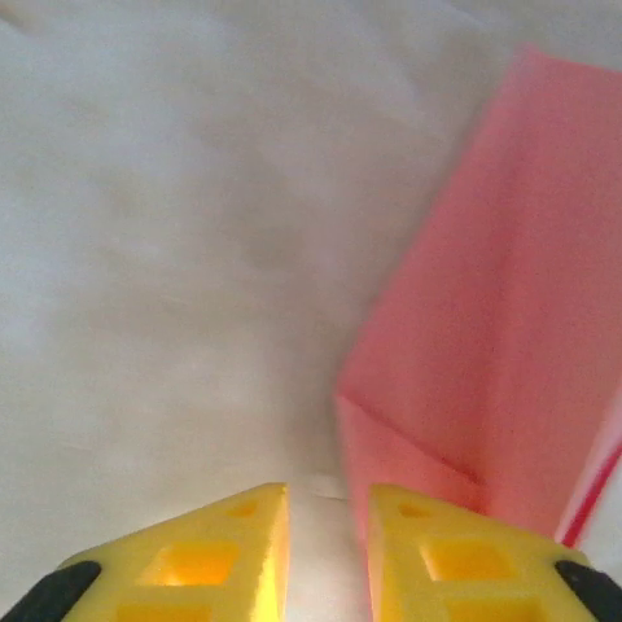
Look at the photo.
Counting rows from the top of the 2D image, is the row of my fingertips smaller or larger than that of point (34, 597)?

Smaller

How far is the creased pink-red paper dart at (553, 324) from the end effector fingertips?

Roughly 82 millimeters

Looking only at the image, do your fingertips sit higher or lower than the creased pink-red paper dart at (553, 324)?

Lower

